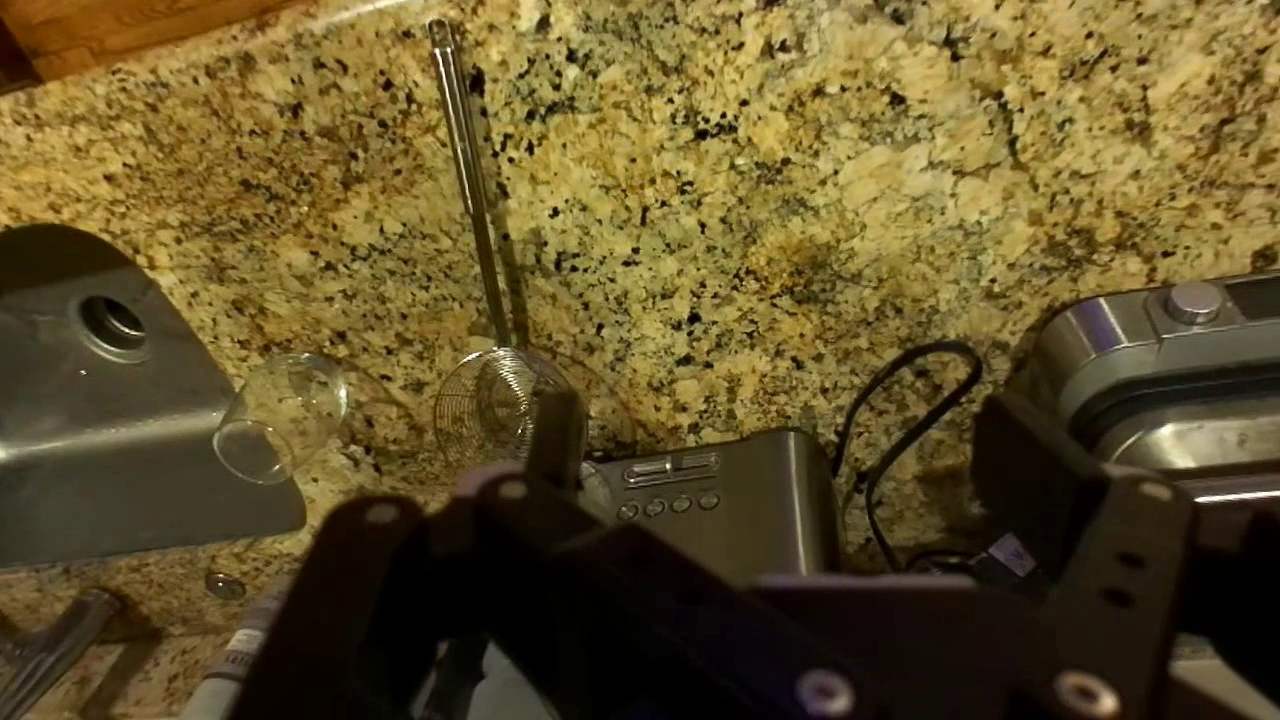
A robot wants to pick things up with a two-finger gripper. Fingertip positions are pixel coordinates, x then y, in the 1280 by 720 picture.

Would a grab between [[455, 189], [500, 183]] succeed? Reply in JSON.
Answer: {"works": true}

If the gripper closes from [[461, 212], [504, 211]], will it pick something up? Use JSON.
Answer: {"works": true}

